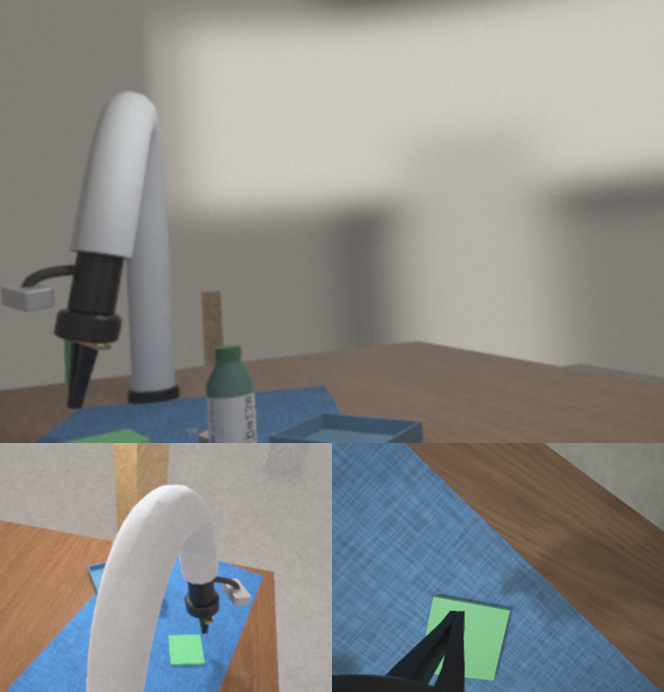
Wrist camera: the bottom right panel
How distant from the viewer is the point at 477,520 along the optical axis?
0.18m

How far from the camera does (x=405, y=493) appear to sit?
172 millimetres

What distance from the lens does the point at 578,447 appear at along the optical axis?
1.19m

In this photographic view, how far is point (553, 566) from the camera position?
20.3cm

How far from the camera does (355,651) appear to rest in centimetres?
17.3

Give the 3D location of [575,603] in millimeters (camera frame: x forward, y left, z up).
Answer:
(211, -96, -45)

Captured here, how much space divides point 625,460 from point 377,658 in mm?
1726

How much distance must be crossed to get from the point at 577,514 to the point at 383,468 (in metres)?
0.21

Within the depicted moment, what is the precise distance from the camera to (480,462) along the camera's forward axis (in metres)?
0.18

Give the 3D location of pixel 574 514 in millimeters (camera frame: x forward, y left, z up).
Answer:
(203, -90, 63)

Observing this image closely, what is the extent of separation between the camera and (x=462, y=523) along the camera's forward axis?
182 millimetres

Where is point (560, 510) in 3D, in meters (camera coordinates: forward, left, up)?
(0.200, -0.073, 0.067)

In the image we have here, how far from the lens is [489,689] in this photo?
199mm

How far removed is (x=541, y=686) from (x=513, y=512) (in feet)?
0.71

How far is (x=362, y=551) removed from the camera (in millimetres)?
169

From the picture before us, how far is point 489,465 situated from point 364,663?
250mm

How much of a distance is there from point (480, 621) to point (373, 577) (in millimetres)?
120

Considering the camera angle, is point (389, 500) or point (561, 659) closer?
point (389, 500)

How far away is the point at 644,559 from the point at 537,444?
0.637 ft

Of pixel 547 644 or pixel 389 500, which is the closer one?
pixel 389 500
